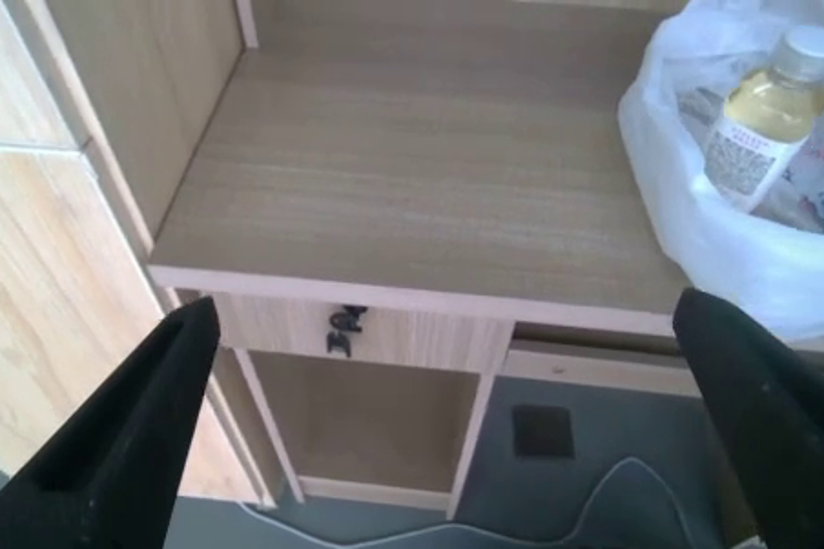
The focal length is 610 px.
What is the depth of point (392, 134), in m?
0.57
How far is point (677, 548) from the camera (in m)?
1.01
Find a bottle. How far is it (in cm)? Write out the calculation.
Pixel: (759, 134)
Opposite edges: (738, 86), (808, 136)
Span in pixels = √((808 - 738)² + (136 - 86)²) = 86 px
True span ≈ 5.5 cm
Distance from the camera = focal length · true span / span in pixels = 610 · 5.5 / 86 = 39.0 cm
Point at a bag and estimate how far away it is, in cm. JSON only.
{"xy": [812, 279], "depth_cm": 37.5}
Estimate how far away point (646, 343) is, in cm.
55.1
